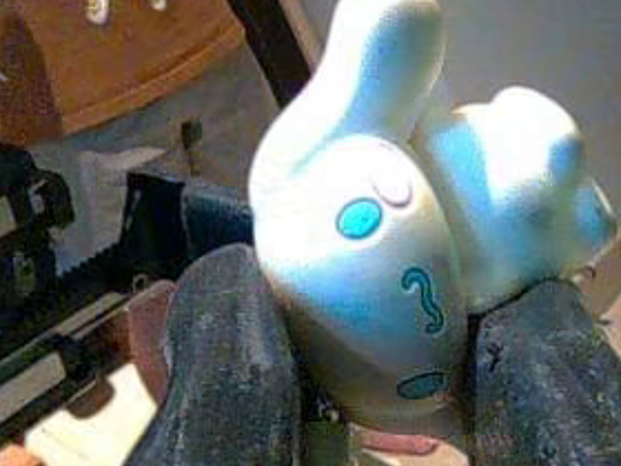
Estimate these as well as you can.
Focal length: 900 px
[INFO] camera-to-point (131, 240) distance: 0.189 m
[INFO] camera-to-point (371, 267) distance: 0.083 m
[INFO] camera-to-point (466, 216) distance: 0.090 m
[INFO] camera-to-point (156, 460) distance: 0.066 m
